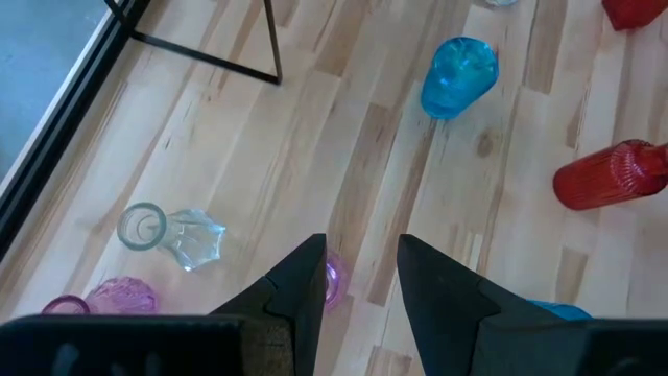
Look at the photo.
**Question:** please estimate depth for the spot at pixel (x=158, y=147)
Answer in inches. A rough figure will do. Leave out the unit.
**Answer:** 16

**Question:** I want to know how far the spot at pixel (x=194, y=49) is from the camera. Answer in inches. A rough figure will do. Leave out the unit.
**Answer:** 17

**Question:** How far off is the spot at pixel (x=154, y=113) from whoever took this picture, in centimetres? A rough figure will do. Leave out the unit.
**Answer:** 41

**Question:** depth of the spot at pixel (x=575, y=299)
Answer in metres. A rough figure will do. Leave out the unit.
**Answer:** 0.38

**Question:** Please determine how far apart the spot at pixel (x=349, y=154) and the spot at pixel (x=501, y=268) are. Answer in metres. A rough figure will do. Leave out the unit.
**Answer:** 0.22

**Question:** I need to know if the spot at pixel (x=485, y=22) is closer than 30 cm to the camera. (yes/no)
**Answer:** no

